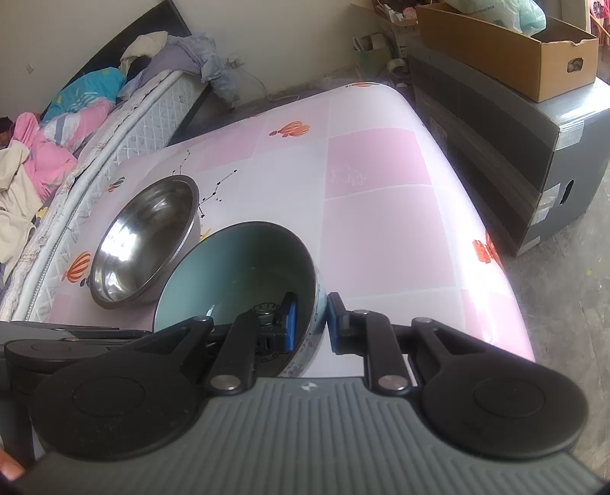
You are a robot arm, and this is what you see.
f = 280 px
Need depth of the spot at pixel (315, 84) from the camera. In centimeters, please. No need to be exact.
about 150 centimeters

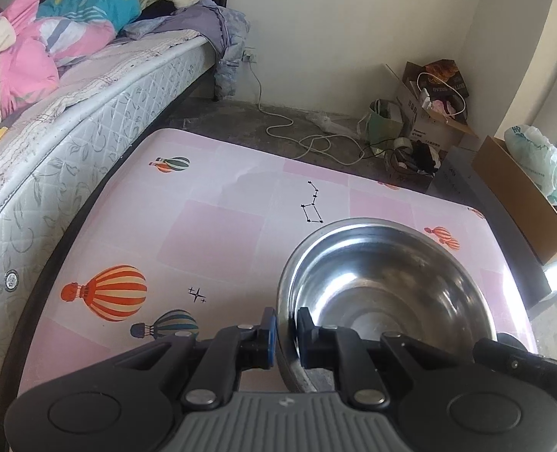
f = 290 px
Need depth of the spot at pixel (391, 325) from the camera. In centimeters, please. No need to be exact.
about 17 centimeters

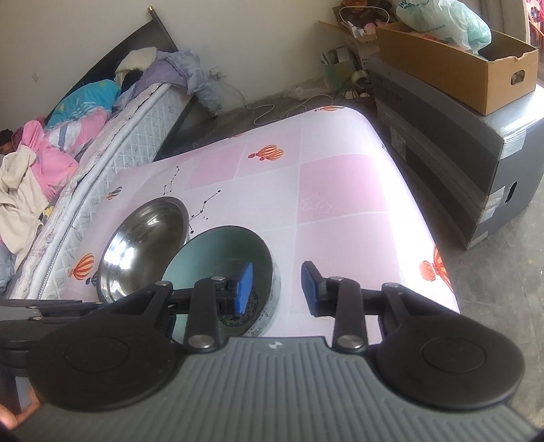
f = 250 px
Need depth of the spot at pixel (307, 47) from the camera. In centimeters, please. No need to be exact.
about 138 centimeters

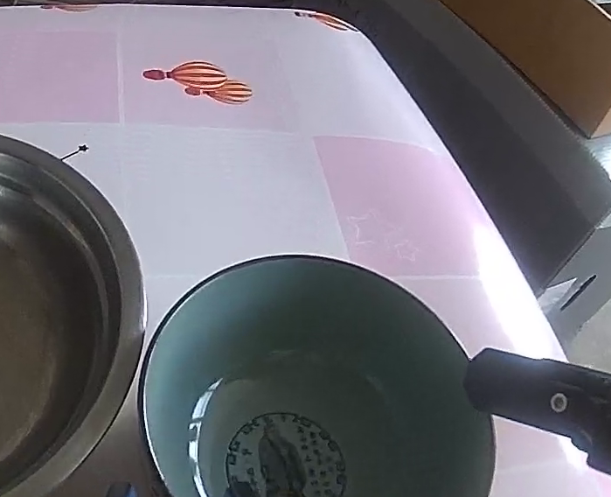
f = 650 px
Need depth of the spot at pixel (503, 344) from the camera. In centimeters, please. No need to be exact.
about 31 centimeters

